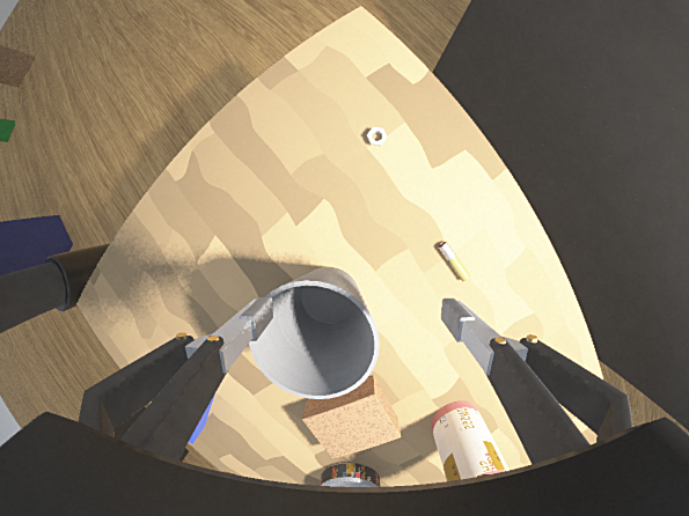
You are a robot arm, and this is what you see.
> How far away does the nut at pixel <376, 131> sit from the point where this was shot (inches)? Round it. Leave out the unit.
10
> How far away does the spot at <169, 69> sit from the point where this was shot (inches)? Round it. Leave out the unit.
35
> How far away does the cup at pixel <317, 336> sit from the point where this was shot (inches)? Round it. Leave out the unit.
11
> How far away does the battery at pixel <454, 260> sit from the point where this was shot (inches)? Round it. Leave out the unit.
11
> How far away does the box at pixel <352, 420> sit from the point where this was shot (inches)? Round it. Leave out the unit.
11
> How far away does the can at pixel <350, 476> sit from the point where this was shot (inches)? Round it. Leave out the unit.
12
